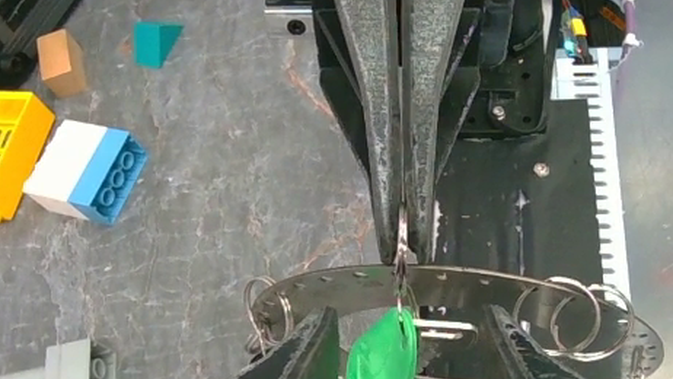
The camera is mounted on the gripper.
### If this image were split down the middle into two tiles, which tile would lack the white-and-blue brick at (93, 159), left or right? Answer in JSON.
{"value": "right"}

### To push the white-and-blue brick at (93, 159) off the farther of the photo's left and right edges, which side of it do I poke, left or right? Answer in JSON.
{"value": "left"}

